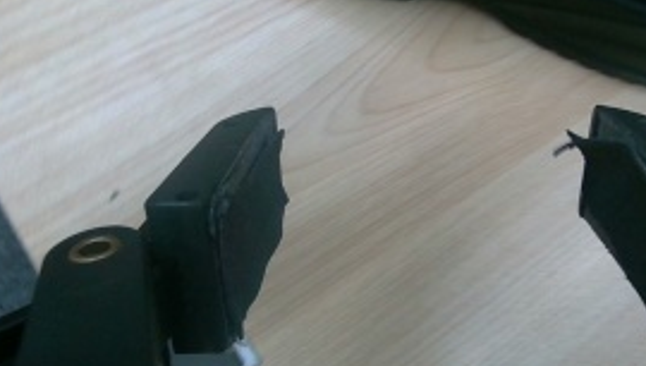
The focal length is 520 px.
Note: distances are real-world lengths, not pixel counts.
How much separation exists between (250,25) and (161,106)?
4.3cm

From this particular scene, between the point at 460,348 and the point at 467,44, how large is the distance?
0.360ft

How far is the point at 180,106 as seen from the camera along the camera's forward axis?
19.0 cm

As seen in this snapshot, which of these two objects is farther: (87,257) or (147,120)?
(147,120)

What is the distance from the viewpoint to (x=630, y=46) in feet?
0.568

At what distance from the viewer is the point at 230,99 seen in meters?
0.189

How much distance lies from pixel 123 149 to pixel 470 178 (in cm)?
12.1

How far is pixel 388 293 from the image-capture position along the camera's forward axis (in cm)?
17.5

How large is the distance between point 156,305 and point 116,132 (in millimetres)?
130

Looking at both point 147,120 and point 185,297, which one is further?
point 147,120

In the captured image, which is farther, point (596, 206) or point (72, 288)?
point (596, 206)

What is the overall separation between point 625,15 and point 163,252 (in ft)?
0.558

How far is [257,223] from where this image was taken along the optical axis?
3.63 inches

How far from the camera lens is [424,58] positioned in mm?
190

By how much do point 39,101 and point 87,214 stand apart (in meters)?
0.044

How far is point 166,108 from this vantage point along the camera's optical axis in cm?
19.0

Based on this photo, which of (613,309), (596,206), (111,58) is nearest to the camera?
(596,206)

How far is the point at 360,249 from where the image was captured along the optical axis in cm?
17.8

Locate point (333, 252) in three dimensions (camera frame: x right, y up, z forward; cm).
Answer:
(0.4, -2.3, 17.9)

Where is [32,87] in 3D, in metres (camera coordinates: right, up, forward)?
(-0.100, 0.034, 0.193)

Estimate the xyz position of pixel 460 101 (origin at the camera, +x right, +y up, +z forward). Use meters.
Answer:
(0.051, 0.030, 0.186)

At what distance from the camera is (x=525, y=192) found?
17.9cm

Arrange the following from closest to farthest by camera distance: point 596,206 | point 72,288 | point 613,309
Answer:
point 72,288, point 596,206, point 613,309
